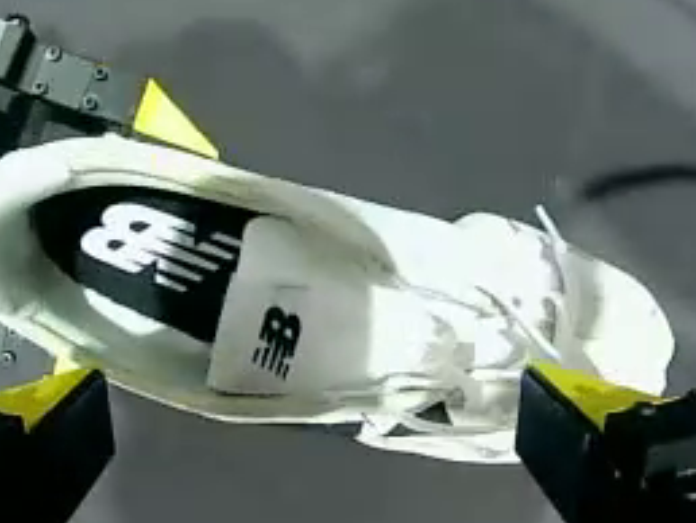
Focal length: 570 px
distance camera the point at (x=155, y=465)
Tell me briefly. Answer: It's 9.9 inches away.
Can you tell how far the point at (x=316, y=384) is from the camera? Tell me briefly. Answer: 6.8 inches from the camera.
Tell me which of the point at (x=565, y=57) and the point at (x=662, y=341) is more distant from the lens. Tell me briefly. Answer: That's the point at (x=565, y=57).
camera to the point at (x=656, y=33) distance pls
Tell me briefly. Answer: 10.9 inches or so.
